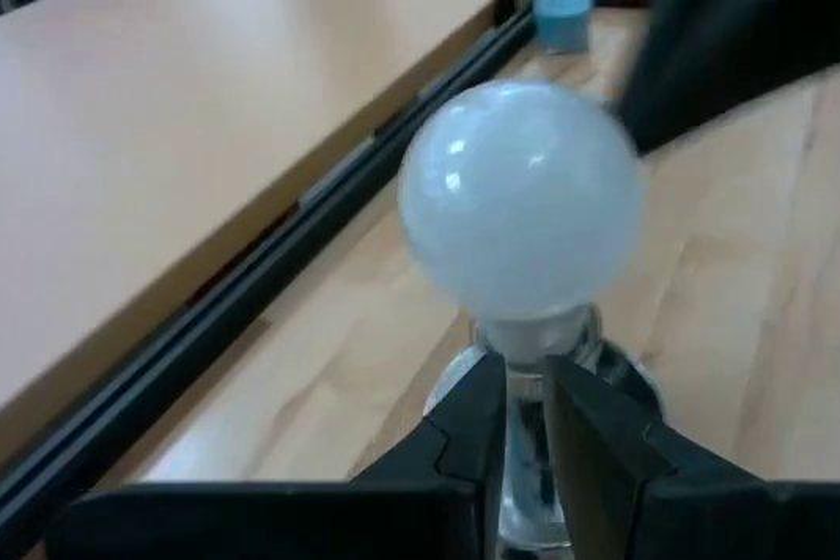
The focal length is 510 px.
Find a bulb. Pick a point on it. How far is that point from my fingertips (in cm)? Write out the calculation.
Where the fingertips would meet: pixel (525, 376), depth ≈ 11.0 cm
Bulb: pixel (524, 189), depth ≈ 10.3 cm
Ahead = object depth − fingertip depth = 10.3 − 11.0 = -0.7 cm
Right of the fingertips ≈ -0.1 cm
Down from the fingertips ≈ -3.9 cm
Straight-line distance = √(ahead² + right² + down²) = √((-0.7)² + (-0.1)² + (-3.9)²) = 4.0 cm
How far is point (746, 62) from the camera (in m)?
0.129
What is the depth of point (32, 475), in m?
0.218
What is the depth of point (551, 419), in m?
0.092
